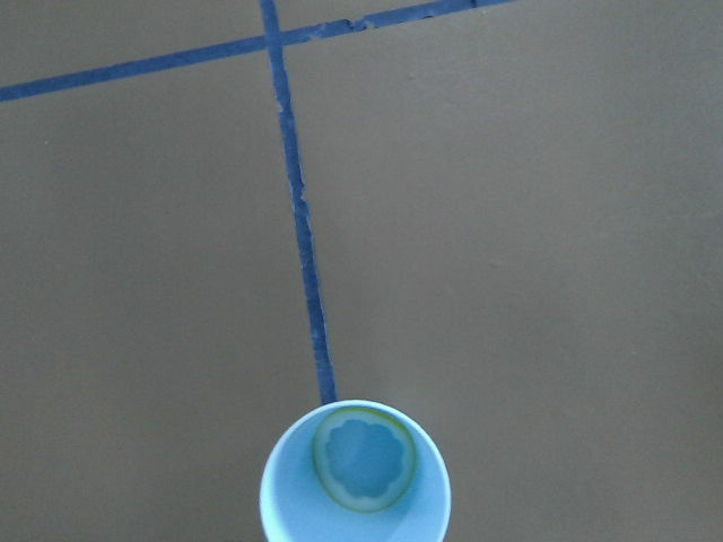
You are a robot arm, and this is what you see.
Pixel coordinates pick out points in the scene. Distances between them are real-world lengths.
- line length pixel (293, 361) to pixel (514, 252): 0.144 meters
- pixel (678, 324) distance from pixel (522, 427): 0.107 meters
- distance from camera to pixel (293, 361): 0.303 meters
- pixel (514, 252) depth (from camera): 0.306 meters
